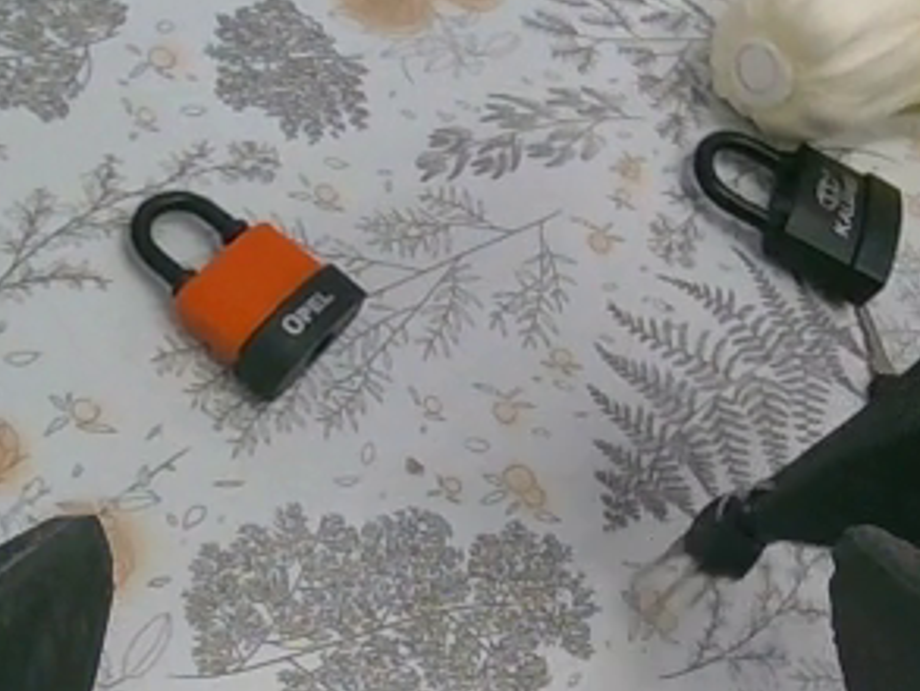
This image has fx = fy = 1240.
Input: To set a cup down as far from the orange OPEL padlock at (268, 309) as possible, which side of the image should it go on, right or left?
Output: right
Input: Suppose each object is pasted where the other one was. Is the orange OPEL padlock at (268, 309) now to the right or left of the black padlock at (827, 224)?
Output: right
